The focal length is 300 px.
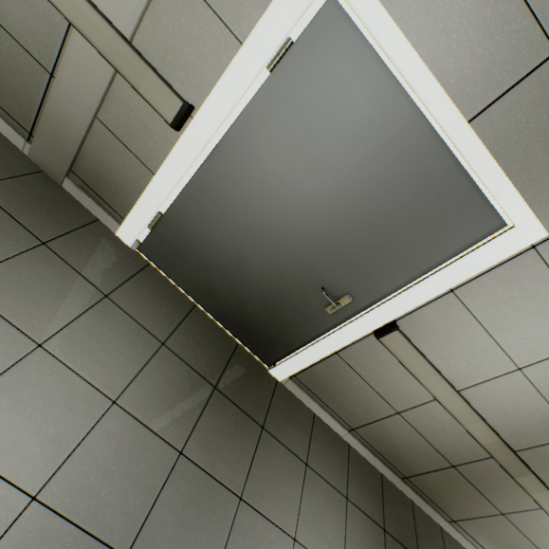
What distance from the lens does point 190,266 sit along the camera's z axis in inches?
94.3

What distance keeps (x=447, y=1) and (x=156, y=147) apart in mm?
1725

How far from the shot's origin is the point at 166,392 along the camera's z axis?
199cm

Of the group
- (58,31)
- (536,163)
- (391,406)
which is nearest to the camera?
(536,163)

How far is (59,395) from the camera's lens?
1.59 m

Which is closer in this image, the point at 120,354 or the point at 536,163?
the point at 536,163

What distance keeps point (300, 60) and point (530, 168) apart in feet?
4.33

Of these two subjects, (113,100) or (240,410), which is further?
(240,410)

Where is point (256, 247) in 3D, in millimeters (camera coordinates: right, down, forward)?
(-126, -189, 2165)

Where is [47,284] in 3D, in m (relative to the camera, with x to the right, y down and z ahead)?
(-1.37, 0.06, 1.86)

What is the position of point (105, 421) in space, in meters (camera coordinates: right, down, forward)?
(-0.92, 0.80, 1.66)

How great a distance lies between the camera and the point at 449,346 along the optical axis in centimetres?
217

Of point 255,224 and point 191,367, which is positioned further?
point 191,367

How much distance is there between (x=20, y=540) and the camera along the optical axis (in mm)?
1231

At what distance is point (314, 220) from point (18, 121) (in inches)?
86.7

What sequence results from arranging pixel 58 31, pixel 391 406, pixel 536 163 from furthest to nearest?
pixel 391 406 → pixel 58 31 → pixel 536 163

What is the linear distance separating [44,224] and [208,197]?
3.64ft

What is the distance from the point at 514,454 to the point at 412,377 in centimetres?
107

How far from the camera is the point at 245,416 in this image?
2.29m

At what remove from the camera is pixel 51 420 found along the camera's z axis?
1510mm

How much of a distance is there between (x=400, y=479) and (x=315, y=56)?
3648 mm

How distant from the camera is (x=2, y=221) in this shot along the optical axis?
1.89m

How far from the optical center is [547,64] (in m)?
1.36
